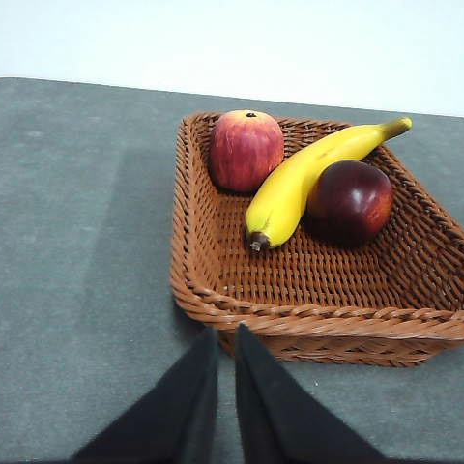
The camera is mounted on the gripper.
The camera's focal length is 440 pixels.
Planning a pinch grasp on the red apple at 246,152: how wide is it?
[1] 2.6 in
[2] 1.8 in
1

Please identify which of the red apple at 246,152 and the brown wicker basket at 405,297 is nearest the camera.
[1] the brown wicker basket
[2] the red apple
1

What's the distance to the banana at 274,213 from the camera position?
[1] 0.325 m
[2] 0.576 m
1

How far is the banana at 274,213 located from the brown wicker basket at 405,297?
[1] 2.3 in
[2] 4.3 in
2

